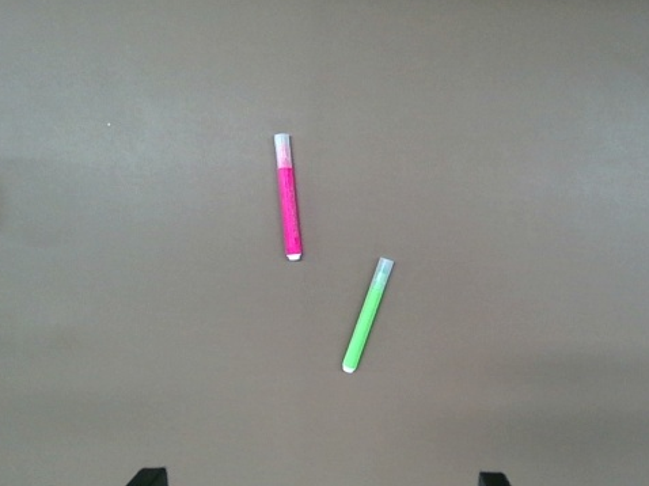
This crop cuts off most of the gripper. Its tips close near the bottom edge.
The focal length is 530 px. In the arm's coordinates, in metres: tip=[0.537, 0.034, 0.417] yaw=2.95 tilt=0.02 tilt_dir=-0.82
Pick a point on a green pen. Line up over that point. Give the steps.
Green pen: at (368, 316)
Going straight down, the gripper lands at: (356, 309)
Error right in the picture ≈ 0.013 m
Error up in the picture ≈ -0.008 m
Picture right, in the arm's axes = (cos(yaw), sin(yaw)) = (cos(2.95), sin(2.95)) = (-0.982, 0.190)
Picture up, in the arm's axes = (-sin(yaw), cos(yaw)) = (-0.190, -0.982)
Move = error right * picture right + error up * picture up = 0.013 * (-0.982, 0.190) + (-0.008) * (-0.190, -0.982) = (-0.011, 0.010) m
Target = tip + move = (0.537, 0.034) + (-0.011, 0.010) = (0.526, 0.044) m
Length of the move = sqrt((-0.011)^2 + 0.010^2) = 0.015 m
Lined up already (within 0.02 m)? 0.015 < 0.02, so yes
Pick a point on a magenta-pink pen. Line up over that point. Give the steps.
Magenta-pink pen: at (287, 197)
Going straight down, the gripper lands at: (356, 309)
Error right in the picture ≈ -0.072 m
Error up in the picture ≈ 0.121 m
Picture right, in the arm's axes = (cos(yaw), sin(yaw)) = (cos(2.95), sin(2.95)) = (-0.982, 0.190)
Picture up, in the arm's axes = (-sin(yaw), cos(yaw)) = (-0.190, -0.982)
Move = error right * picture right + error up * picture up = -0.072 * (-0.982, 0.190) + 0.121 * (-0.190, -0.982) = (0.048, -0.133) m
Target = tip + move = (0.537, 0.034) + (0.048, -0.133) = (0.585, -0.099) m
Length of the move = sqrt(0.048^2 + (-0.133)^2) = 0.141 m
Lined up already (within 0.02 m)? 0.141 >= 0.02, so no
